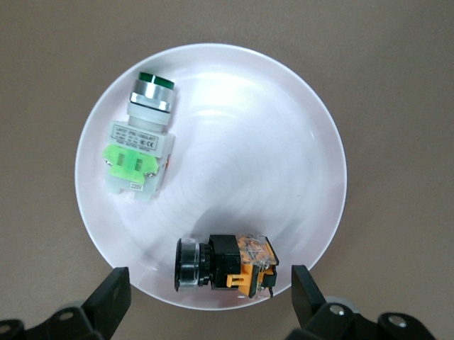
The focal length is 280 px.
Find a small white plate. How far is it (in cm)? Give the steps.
Position in the image: (257, 168)
Edge pixels: (75, 177), (346, 177)
Apparent size = 346 − 75 = 271 px
Actual size ≈ 18.5 cm
Distance from the camera = focal length × actual size ÷ apparent size = 280 × 18.5 ÷ 271 = 19.1 cm
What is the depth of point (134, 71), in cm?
17.1
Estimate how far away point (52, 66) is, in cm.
19.7
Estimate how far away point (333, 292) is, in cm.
22.3
